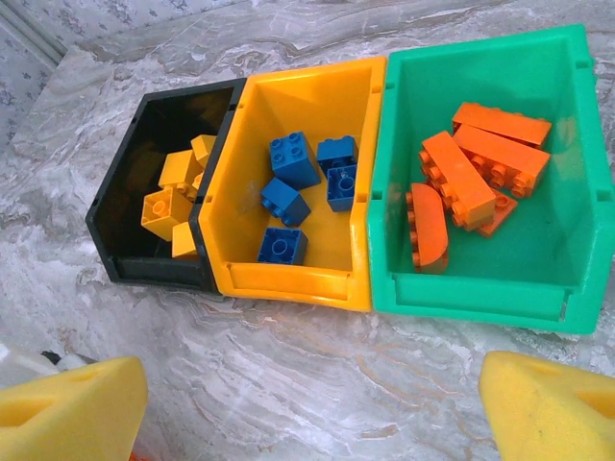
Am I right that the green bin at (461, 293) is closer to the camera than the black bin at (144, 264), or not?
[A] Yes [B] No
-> A
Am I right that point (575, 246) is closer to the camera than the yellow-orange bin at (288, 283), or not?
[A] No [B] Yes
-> B
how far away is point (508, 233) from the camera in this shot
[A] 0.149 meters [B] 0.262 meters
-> B
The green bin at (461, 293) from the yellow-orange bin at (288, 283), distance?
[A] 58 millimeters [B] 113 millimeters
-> B
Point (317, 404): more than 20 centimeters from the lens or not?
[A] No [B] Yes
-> B
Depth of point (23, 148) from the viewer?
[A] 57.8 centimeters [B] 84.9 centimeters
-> A
